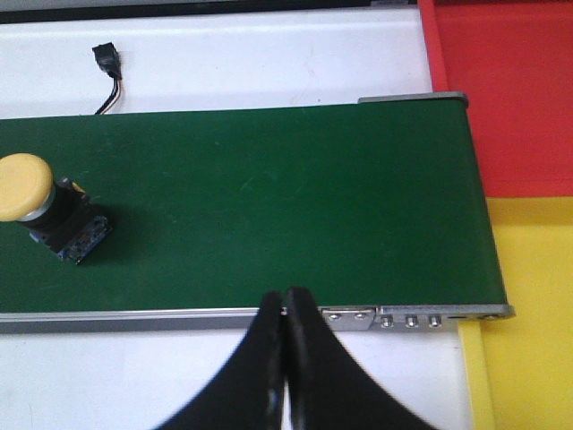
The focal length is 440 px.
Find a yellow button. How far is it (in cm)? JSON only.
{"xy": [27, 178], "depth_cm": 23.0}
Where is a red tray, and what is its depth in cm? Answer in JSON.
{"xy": [504, 53], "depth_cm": 42.5}
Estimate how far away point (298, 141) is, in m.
0.316
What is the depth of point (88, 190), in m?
0.311
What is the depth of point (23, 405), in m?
0.318
